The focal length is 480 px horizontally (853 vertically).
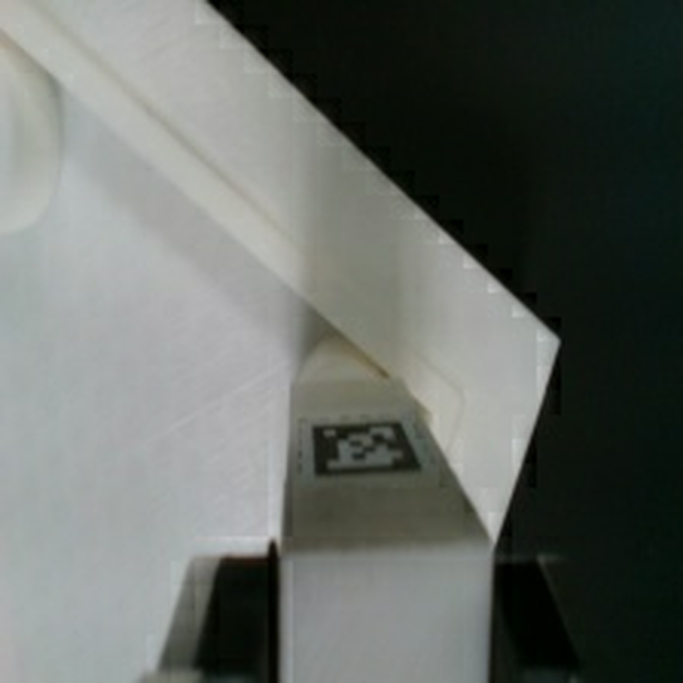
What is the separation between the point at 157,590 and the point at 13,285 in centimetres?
7.2

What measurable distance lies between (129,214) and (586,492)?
0.164 m

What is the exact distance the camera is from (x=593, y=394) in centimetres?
16.8

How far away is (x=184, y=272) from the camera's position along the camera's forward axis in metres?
0.155

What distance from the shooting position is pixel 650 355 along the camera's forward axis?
0.550ft

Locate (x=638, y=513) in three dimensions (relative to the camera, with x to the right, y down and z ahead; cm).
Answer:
(10.5, 3.6, 17.4)

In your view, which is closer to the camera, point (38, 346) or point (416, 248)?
point (416, 248)

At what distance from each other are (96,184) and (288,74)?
6.3cm

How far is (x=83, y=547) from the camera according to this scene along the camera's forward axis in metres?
0.164

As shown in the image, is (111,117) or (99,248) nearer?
(111,117)

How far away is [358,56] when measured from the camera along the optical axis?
0.152m

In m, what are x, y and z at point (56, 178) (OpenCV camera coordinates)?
(-0.090, -0.027, 0.149)

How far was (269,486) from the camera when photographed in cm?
16.5

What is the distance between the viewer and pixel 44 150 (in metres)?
0.144

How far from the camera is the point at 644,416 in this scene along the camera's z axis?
0.170 meters

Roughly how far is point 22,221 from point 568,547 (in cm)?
18.8

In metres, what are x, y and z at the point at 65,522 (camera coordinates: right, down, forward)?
(-0.094, 0.035, 0.163)

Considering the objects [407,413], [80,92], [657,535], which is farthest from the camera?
[657,535]

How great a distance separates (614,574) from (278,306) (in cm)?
13.3

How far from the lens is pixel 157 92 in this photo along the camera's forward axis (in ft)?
0.407

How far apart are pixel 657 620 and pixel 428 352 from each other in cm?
11.8

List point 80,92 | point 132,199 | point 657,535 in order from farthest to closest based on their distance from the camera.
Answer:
point 657,535, point 132,199, point 80,92

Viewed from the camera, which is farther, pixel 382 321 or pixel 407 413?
pixel 382 321
